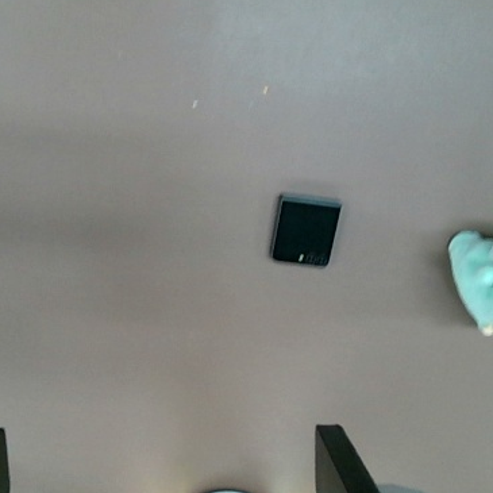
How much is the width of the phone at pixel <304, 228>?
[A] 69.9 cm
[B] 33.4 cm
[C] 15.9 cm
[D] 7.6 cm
[D]
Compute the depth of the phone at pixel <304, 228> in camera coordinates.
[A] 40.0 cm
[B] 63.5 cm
[B]
